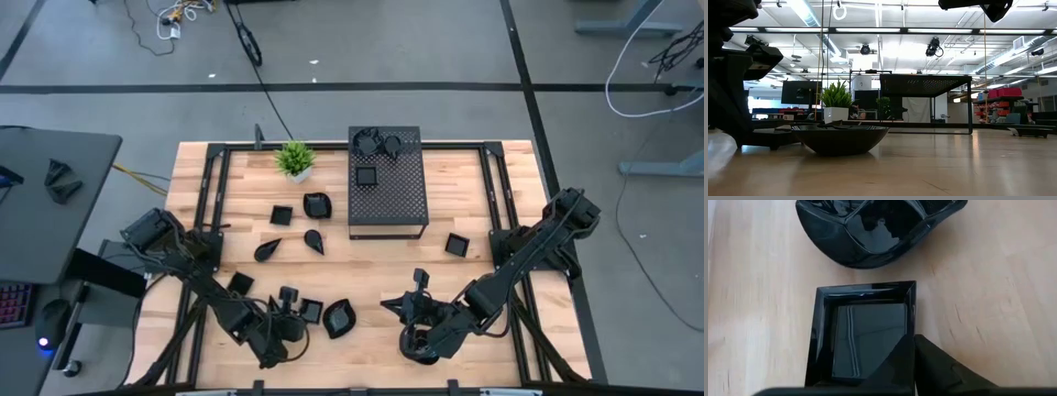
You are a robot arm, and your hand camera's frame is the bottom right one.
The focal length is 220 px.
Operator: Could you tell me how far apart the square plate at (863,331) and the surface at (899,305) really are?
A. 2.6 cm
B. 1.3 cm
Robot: A
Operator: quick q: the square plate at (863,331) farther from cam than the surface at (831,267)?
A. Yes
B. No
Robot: B
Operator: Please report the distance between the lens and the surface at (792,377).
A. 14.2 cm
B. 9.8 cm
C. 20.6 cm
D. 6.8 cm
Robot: A
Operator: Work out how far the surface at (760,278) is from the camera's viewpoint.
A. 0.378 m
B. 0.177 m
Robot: B
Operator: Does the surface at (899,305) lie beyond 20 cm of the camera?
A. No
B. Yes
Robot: A
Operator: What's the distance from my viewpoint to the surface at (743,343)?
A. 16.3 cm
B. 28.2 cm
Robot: A
